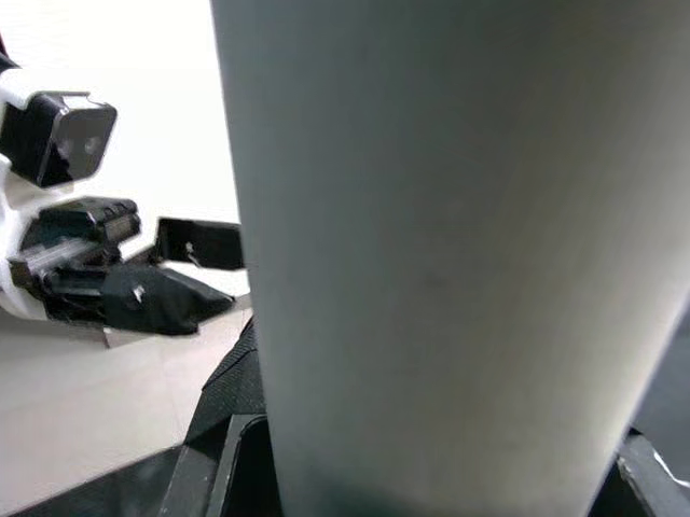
Q1. I want to know how far pixel x=68, y=119 is from the camera.
1: 19 centimetres
2: 13 centimetres
3: 27 centimetres
A1. 1: 19 centimetres

Q2. From this vantage point, how far off is pixel x=23, y=291?
1: 19 centimetres
2: 9 centimetres
A2. 1: 19 centimetres

Q3. Need the farther of pixel x=359, y=195 and pixel x=242, y=416 from the camera.
1: pixel x=242, y=416
2: pixel x=359, y=195
A3. 1: pixel x=242, y=416

Q4. Can you tell how far pixel x=650, y=285 is from the camera?
1: 7 centimetres
2: 12 centimetres
3: 5 centimetres
A4. 3: 5 centimetres

Q5. Find the distance between pixel x=647, y=331 and the camera.
1: 3 centimetres
2: 5 centimetres
A5. 2: 5 centimetres

Q6. Depth reading at pixel x=647, y=166?
1: 4 centimetres
2: 2 centimetres
A6. 1: 4 centimetres

